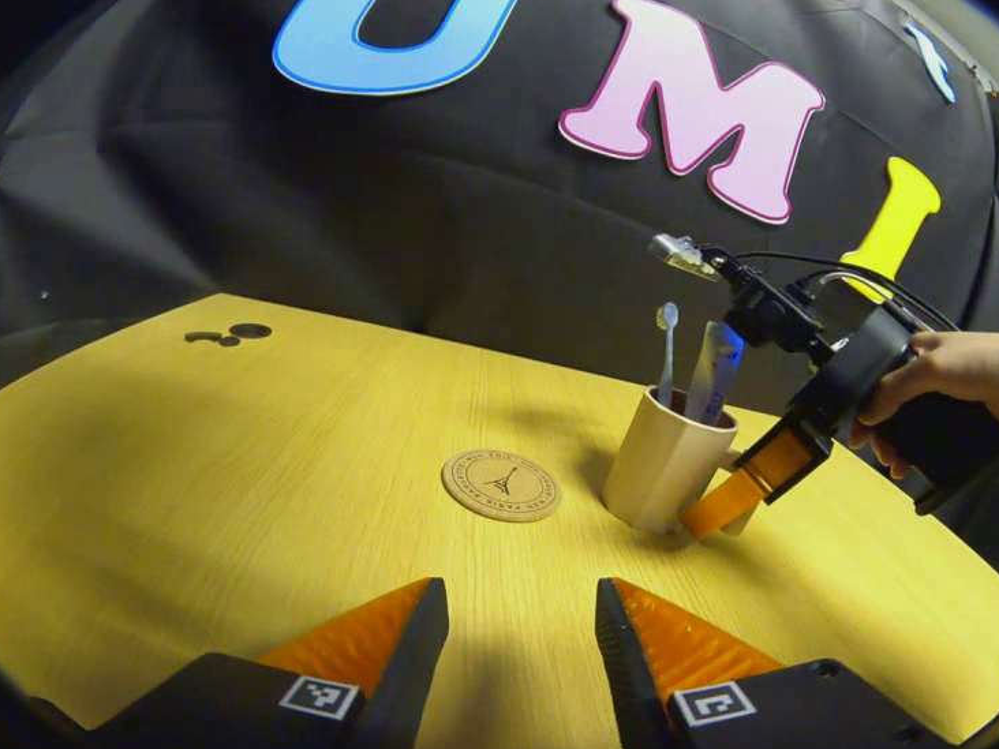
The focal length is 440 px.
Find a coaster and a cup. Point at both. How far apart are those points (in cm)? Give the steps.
Coaster: pixel (493, 479), depth ≈ 31.0 cm
Cup: pixel (674, 452), depth ≈ 28.4 cm
Gap in the image plane ≈ 12.8 cm
Depth gap = 31.0 − 28.4 = 2.6 cm
Straight-line distance = √(gap in the image plane² + depth gap²) = √(12.8² + 2.6²) = 13.1 cm
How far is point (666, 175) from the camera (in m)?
0.477
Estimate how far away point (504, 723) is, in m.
0.131
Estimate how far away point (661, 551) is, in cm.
28.0
